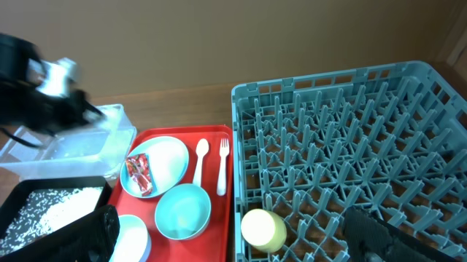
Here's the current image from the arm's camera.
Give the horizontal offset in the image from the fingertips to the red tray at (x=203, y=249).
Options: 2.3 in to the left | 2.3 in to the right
2.3 in to the left
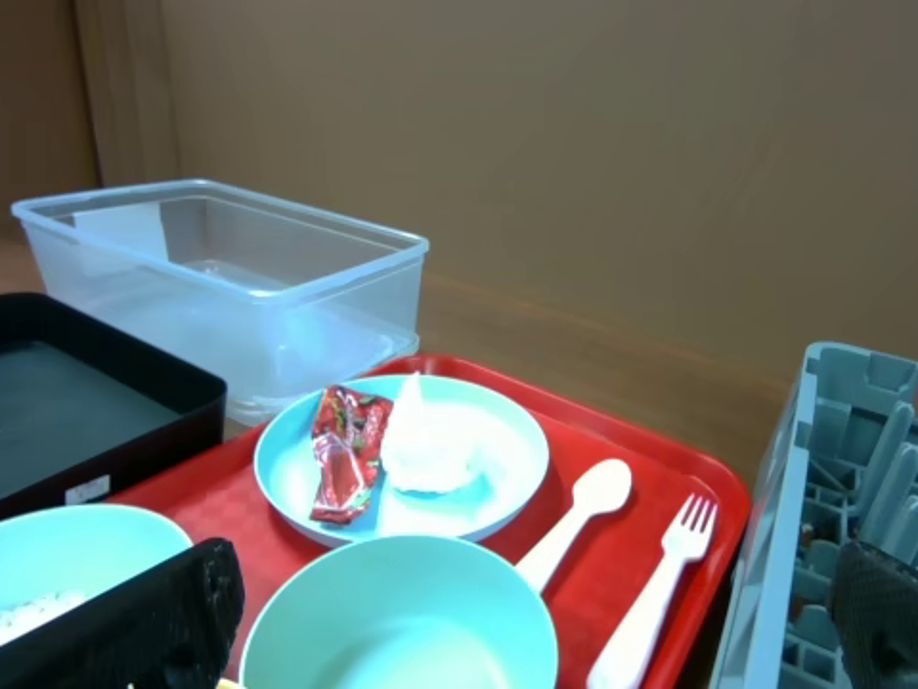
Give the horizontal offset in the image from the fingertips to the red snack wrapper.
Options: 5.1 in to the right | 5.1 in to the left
5.1 in to the left
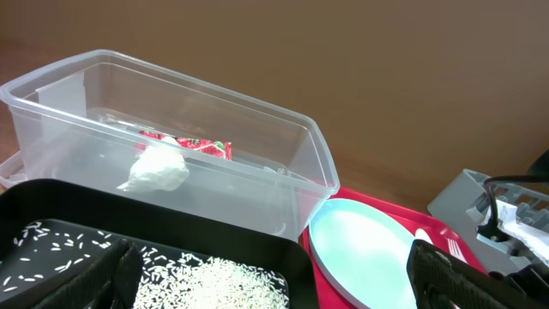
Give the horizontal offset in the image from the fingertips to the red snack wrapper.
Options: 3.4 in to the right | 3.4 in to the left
3.4 in to the left
